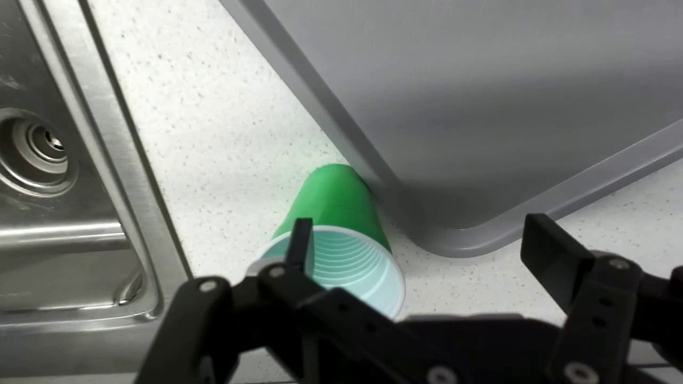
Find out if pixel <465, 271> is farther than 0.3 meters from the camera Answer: Yes
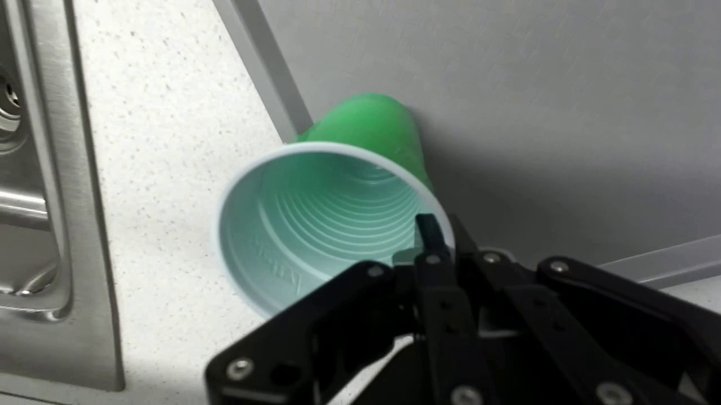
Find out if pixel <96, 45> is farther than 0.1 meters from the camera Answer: Yes
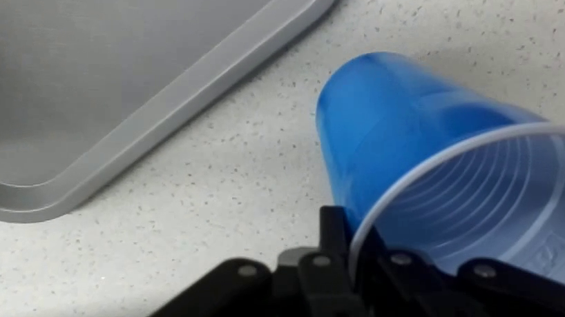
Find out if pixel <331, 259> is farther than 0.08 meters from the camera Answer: Yes
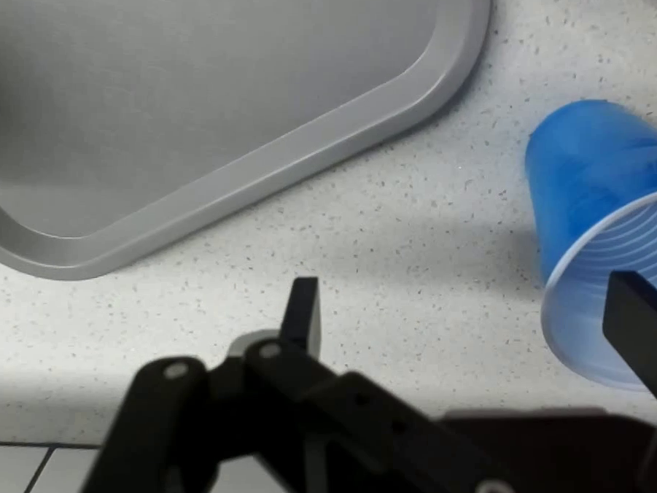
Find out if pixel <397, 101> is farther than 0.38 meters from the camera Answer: No
